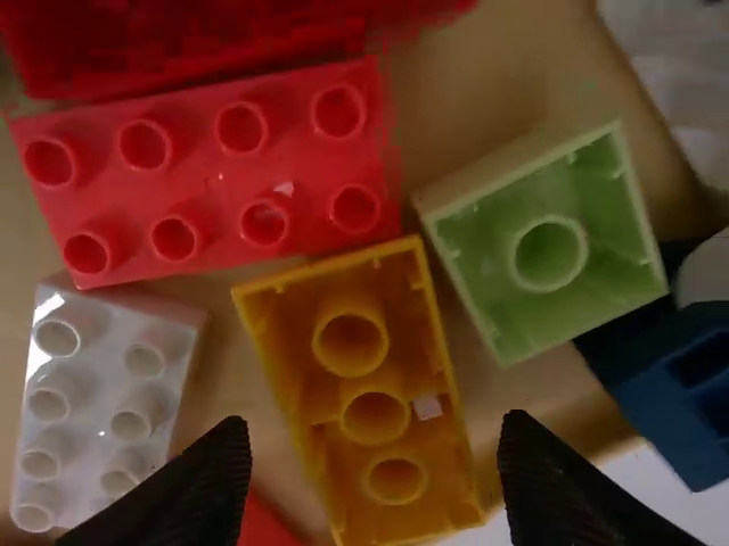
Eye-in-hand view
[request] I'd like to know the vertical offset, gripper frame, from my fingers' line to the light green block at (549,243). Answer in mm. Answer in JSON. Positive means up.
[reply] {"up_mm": 43}
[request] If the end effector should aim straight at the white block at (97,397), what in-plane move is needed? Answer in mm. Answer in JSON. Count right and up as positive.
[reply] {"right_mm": -60, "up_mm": 8}
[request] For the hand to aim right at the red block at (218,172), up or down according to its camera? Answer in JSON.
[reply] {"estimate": "up"}
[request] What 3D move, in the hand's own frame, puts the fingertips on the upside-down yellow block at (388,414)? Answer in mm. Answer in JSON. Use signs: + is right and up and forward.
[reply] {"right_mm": 2, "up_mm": 9, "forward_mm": -2}
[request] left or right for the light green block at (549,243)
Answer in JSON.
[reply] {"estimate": "right"}
